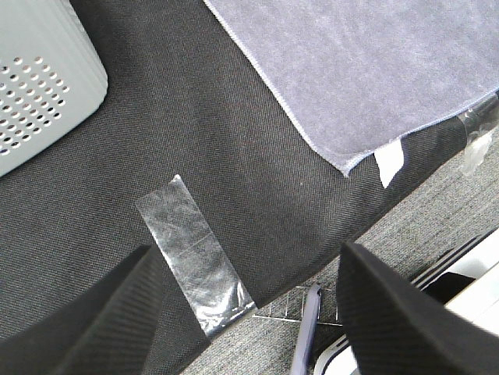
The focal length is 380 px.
Along the approach axis only, how far from the fingertips to the tape strip at <219, 298>? No need to be exact. Use a full sentence.
Along the tool axis, the tape strip at <219, 298> sits beyond the tool tip by 15 cm.
Up or down in my own frame, to aim at the tape strip at <219, 298>? Use a full sentence.
In the gripper's camera frame, the direction toward the tape strip at <219, 298> is down.
Is the tape strip at <219, 298> found on the right side of the jaws from the camera's view?
No
